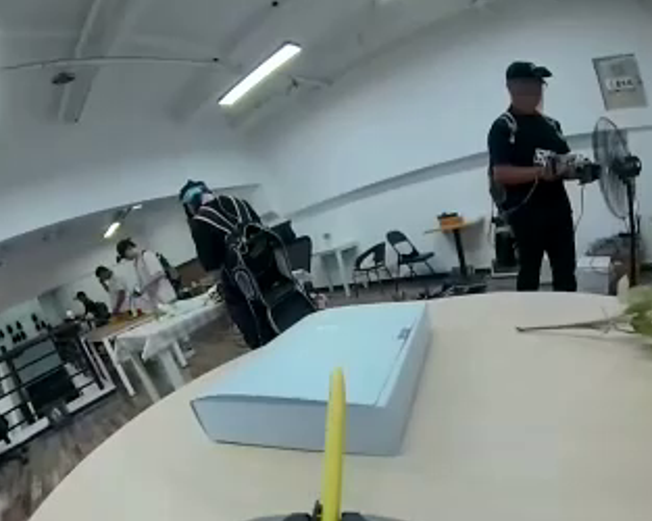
- Please estimate how far point (136, 111) lies from point (350, 361).
a) 2.97 meters
b) 5.12 meters
- b
- Compare point (78, 128) with point (219, 296): which one is closer to the camera?
a) point (78, 128)
b) point (219, 296)
- b
- Checking: how far is point (350, 361) from my camera right now?
a) 0.35 meters
b) 0.61 meters
- a
- Is point (294, 311) nearer the camera than point (136, 111), or is it the reverse?
a) point (294, 311)
b) point (136, 111)
- a
- Hey, which is nearer the camera, point (494, 394) or point (392, 411)?
a) point (392, 411)
b) point (494, 394)
- a
- I want to know how far point (392, 411) is from point (494, 394).
a) 0.14 meters
b) 0.05 meters
c) 0.08 meters
- a
